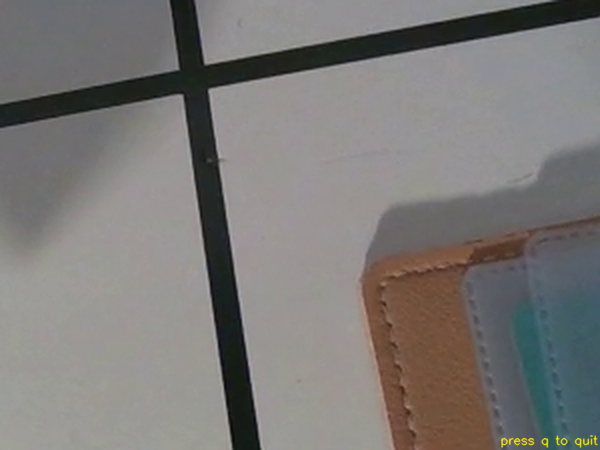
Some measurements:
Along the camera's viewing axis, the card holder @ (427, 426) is 0.105 m out.
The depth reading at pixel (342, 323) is 0.113 m.
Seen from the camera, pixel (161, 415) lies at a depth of 0.111 m.
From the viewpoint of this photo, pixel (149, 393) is 0.112 m away.
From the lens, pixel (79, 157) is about 0.121 m away.
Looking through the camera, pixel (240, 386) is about 0.111 m away.
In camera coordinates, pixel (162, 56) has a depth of 0.124 m.
